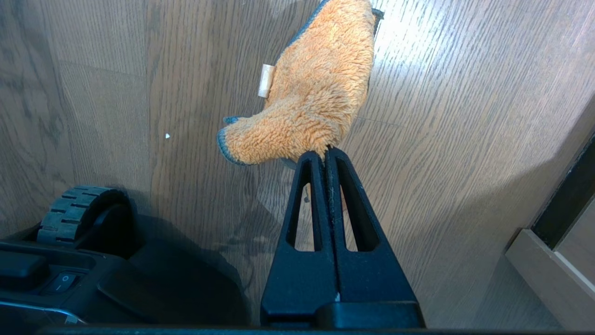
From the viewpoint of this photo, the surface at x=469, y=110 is 41.6 cm away.
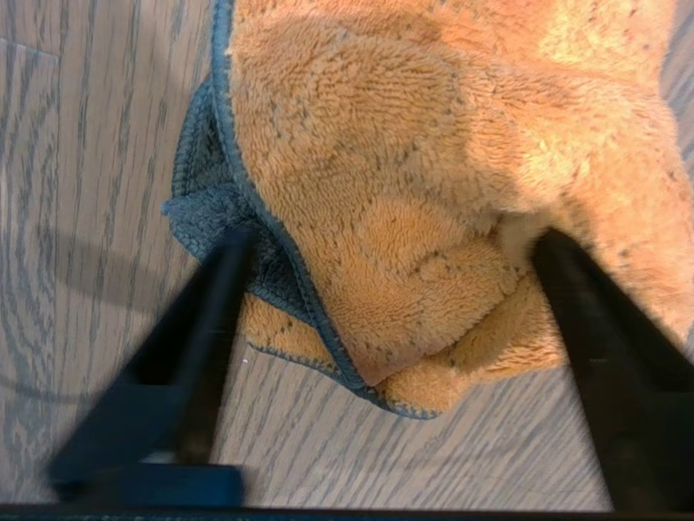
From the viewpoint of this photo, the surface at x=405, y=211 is 11.6 cm away.
